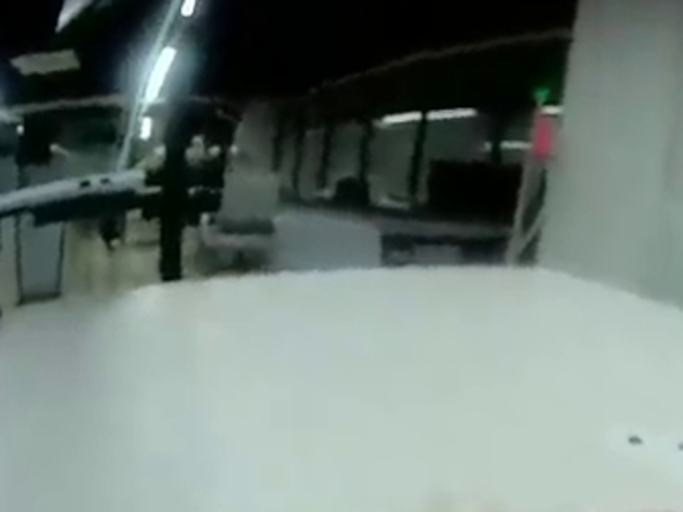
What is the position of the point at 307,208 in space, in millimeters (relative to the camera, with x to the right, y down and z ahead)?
(-209, -291, 2610)

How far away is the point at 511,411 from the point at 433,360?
0.089 m

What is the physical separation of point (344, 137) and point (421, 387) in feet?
14.294

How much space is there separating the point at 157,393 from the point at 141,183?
0.898 ft

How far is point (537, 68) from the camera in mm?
2919

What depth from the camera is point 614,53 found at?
2.241 metres

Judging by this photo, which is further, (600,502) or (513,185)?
(513,185)

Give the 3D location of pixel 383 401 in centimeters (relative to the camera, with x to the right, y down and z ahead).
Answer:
(2.4, 9.0, 25.7)

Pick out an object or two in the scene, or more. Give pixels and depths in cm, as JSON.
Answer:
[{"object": "broad white counter", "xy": [188, 458], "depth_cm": 18.6}]

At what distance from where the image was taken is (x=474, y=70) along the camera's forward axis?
3.356 m

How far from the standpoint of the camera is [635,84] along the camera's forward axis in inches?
84.84

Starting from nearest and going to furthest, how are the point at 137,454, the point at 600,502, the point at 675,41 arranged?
the point at 600,502
the point at 137,454
the point at 675,41

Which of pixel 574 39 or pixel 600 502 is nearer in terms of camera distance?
pixel 600 502

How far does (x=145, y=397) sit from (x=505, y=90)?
351.8cm

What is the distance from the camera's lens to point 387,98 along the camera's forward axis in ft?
13.463

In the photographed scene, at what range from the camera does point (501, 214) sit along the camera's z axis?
2.886 meters

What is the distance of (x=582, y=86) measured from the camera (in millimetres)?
2437

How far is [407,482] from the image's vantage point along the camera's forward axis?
175 millimetres
